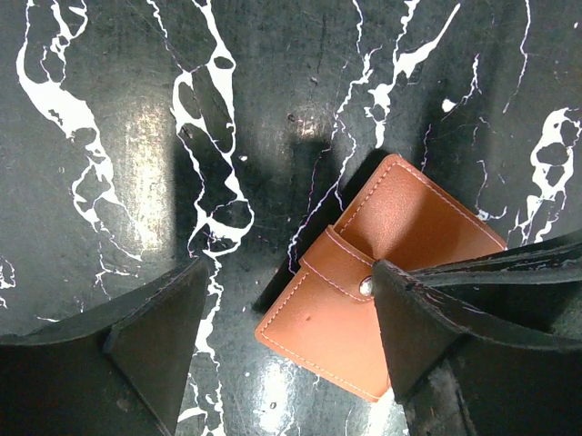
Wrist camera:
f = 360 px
The point at x=34, y=313 is more remote from the camera than the point at x=542, y=253 by 44mm.
The estimated depth of the point at x=27, y=64 from the camera is 128mm.
The distance from the camera to the point at x=340, y=101 is 148mm.
The distance between the camera and the point at x=373, y=54 comes out to 144mm.
